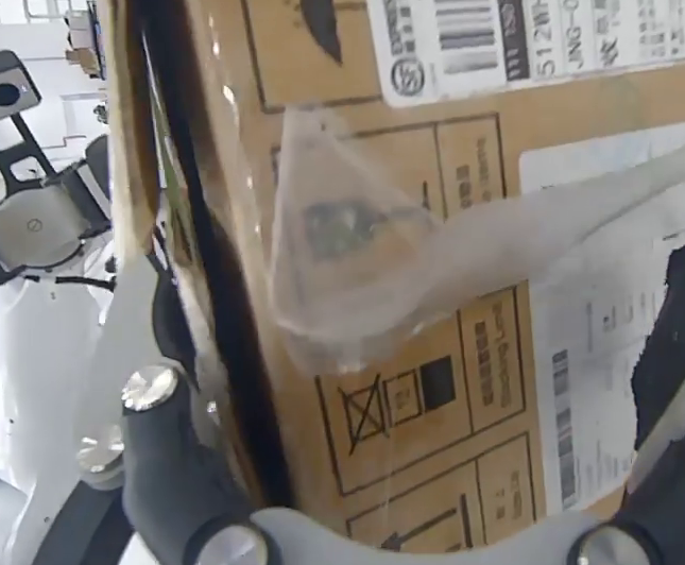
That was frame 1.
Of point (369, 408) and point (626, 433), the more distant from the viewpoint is point (626, 433).
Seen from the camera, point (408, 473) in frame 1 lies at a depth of 11.3cm.
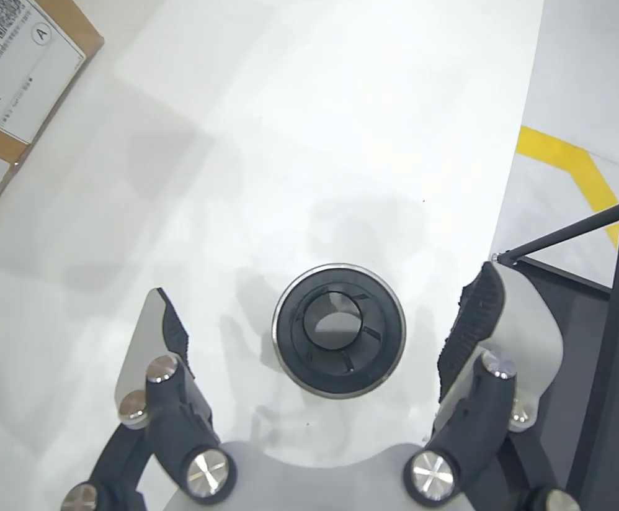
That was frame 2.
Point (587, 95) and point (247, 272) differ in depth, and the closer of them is point (247, 272).
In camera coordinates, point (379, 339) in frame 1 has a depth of 10.0cm.
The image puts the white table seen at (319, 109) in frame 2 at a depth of 20.5cm.
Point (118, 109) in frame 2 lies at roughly 21.2cm from the camera.
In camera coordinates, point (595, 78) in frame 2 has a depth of 91.3cm.
